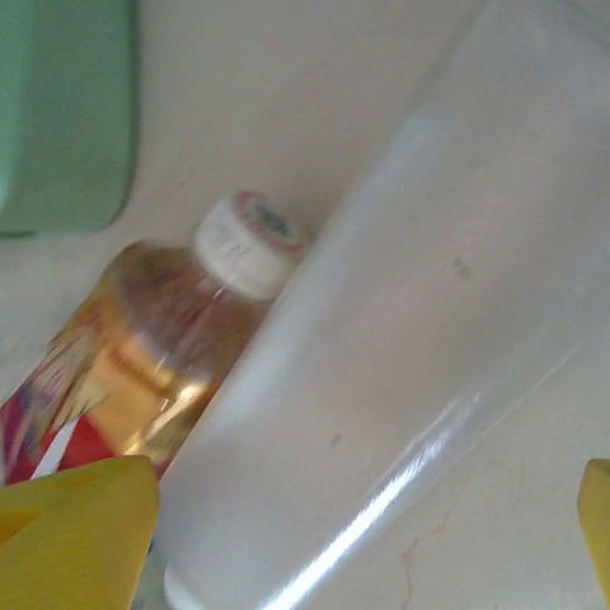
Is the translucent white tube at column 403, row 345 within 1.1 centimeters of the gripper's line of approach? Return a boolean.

False

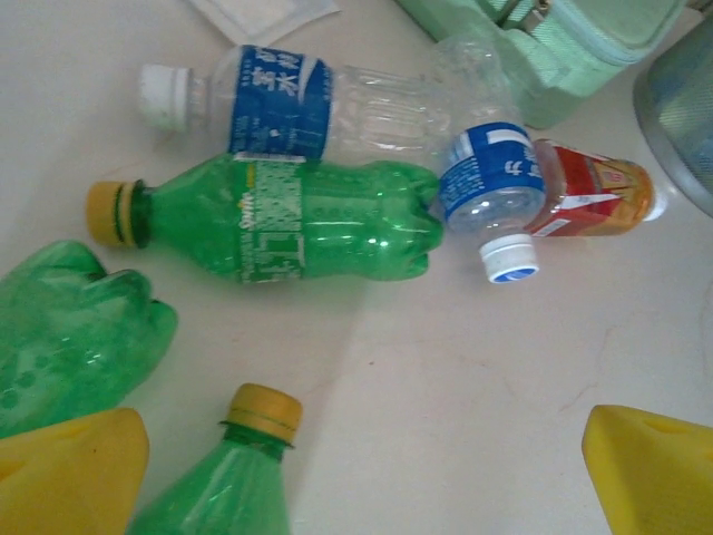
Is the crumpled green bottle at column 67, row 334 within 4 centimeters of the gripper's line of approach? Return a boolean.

False

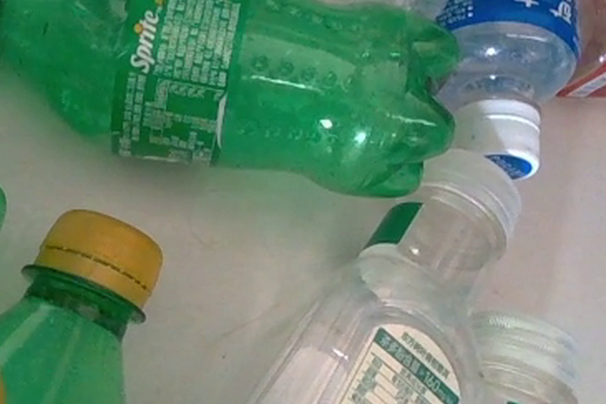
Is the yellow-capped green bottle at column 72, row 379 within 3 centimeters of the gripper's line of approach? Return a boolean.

False

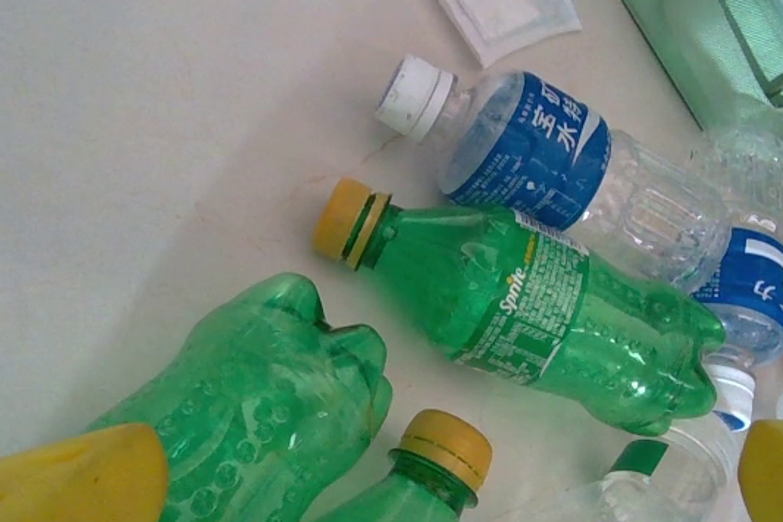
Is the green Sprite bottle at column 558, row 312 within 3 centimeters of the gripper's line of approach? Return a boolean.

False

